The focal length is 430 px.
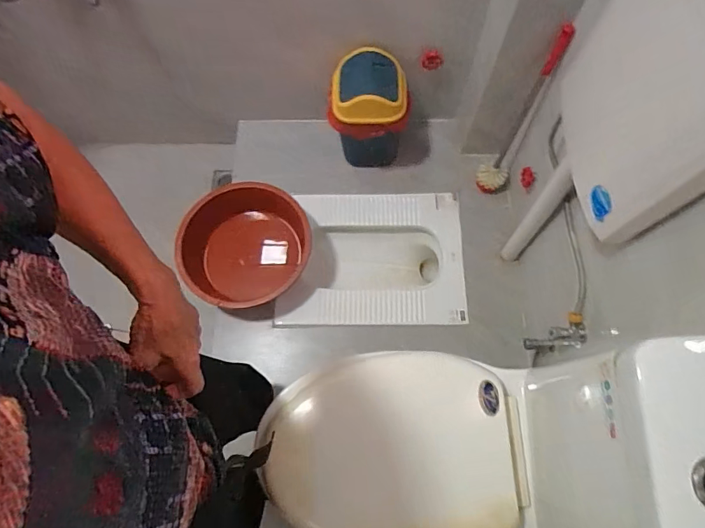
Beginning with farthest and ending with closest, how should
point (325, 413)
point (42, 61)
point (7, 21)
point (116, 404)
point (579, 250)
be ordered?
1. point (42, 61)
2. point (7, 21)
3. point (579, 250)
4. point (325, 413)
5. point (116, 404)

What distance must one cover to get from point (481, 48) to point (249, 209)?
834mm

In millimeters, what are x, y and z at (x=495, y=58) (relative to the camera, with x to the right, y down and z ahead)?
(413, -592, 1208)

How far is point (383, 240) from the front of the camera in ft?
4.716

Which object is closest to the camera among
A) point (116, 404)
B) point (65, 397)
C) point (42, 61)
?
point (65, 397)

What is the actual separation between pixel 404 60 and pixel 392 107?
21.2cm

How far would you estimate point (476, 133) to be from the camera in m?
1.410

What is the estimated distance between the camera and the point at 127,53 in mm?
1271

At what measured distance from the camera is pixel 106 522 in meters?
0.242

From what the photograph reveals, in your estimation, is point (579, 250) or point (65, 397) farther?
point (579, 250)

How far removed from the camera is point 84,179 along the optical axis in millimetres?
375

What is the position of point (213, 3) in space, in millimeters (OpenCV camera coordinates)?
(-370, -699, 1162)

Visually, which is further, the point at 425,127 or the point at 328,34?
the point at 425,127

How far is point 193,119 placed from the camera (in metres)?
1.528

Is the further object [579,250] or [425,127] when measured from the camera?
[425,127]

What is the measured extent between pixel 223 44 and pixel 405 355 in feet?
3.541

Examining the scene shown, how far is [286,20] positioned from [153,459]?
1.218 m

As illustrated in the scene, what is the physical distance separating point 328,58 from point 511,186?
0.703 m

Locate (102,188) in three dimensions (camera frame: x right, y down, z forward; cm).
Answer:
(-22.0, -6.7, 38.7)

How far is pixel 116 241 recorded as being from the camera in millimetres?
389

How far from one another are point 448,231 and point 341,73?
58.1cm

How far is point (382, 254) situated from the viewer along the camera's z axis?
1462 mm

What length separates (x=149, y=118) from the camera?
4.952 ft
